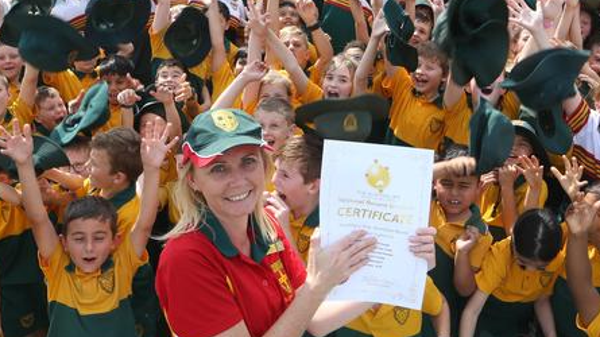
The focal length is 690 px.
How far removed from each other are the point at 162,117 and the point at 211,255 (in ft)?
8.74

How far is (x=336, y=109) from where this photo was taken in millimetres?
2917

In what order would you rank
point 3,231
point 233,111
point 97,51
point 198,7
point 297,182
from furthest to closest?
point 198,7 → point 97,51 → point 3,231 → point 297,182 → point 233,111

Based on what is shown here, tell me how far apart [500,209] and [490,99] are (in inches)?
29.3

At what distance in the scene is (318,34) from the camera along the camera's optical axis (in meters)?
5.35

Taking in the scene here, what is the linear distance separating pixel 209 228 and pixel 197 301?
22cm

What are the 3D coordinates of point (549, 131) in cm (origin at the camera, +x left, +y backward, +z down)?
(-120, -331, -18)

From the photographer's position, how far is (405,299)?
6.26ft

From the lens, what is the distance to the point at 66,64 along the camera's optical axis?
8.95 feet

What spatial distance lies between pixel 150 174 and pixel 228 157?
1242 millimetres

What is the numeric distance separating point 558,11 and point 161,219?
2.62m

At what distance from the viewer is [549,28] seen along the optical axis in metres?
4.15

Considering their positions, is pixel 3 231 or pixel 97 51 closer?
pixel 3 231

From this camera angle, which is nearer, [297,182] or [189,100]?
[297,182]

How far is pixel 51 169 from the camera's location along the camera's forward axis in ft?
12.0

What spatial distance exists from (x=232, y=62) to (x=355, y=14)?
1.18 m

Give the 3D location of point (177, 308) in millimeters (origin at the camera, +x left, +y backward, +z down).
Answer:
(318, -1767, 362)

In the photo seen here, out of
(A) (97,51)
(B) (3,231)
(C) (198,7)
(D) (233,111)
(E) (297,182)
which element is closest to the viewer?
(D) (233,111)

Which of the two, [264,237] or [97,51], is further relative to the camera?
[97,51]

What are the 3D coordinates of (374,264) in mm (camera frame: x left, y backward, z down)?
(-207, -1911, 269)

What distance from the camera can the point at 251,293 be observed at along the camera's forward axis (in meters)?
1.90

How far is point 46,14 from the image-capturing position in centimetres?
242

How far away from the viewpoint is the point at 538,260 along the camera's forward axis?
3.12 m
